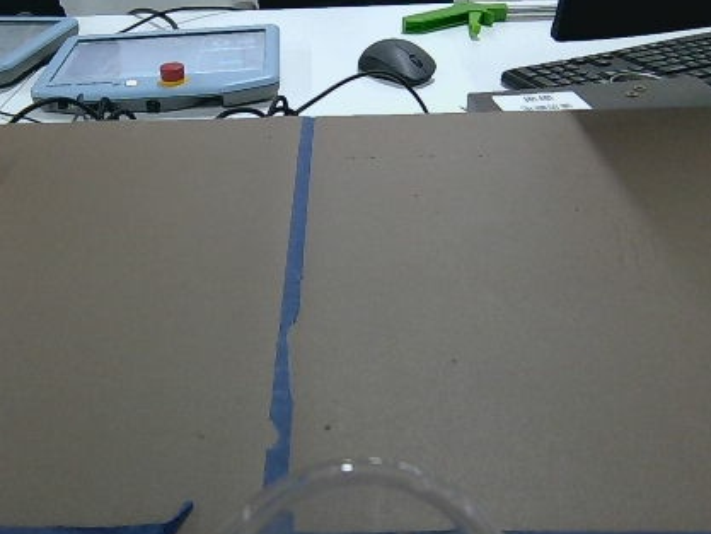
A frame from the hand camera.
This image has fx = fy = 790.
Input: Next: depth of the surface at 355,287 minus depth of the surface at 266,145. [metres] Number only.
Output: -0.15
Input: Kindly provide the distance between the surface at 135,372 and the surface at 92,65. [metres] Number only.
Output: 0.70
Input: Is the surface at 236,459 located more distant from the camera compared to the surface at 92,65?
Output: No.
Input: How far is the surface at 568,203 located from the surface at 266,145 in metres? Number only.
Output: 0.22
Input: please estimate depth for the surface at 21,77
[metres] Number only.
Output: 1.00
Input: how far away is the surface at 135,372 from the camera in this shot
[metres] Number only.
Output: 0.38
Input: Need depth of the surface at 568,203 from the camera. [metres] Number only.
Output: 0.51
